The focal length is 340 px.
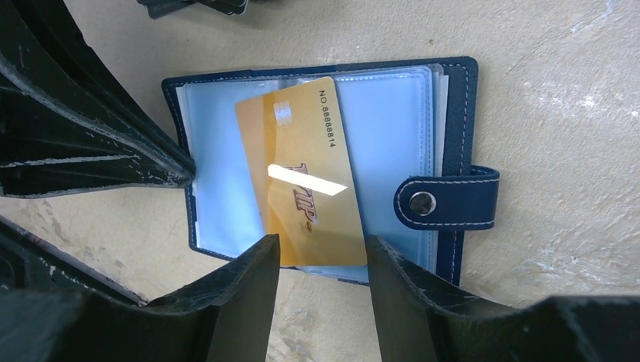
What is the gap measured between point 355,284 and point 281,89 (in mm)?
104

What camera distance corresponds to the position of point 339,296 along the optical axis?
178 millimetres

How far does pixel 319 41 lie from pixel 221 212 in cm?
10.6

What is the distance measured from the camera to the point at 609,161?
11.8 centimetres

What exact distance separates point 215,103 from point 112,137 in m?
0.052

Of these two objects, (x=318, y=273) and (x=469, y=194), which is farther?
(x=318, y=273)

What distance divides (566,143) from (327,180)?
0.095m

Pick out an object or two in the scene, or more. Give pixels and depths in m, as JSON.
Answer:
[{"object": "gold-yellow VIP credit card", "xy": [301, 174], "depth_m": 0.159}]

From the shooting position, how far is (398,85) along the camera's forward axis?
13.6cm

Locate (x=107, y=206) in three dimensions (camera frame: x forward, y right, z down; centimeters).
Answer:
(24.4, -15.5, 1.9)

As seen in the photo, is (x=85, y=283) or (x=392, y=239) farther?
(x=85, y=283)

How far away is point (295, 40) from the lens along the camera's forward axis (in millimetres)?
158

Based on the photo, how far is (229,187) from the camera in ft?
0.603

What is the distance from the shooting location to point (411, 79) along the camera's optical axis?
13.4 centimetres

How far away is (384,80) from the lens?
0.138 m

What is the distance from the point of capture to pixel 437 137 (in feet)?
0.440

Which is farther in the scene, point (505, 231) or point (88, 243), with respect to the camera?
point (88, 243)

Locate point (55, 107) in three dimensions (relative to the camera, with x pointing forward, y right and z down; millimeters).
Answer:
(123, -97, -27)
